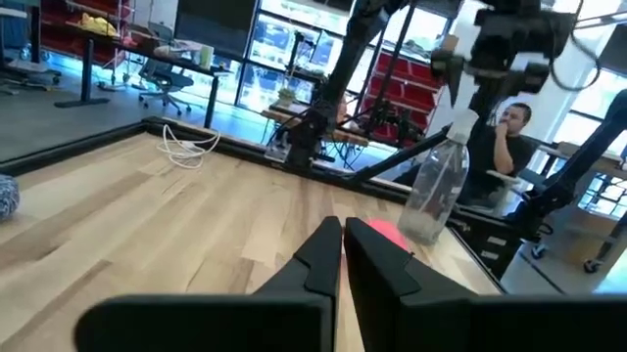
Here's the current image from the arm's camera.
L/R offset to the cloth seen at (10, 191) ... left 35.3 centimetres
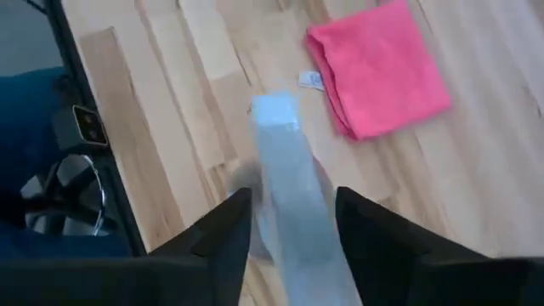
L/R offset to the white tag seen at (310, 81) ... right 4.0 centimetres
